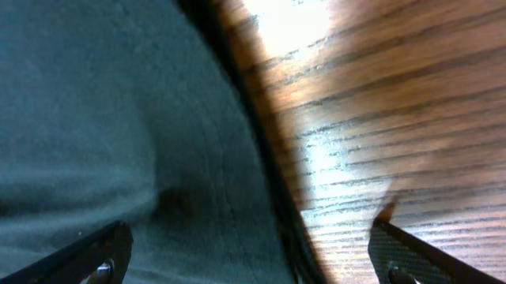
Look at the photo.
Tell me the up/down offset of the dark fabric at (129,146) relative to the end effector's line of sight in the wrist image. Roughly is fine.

up by 0.03 m

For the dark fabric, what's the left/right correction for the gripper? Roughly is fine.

left by 0.05 m

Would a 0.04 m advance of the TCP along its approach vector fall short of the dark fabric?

no

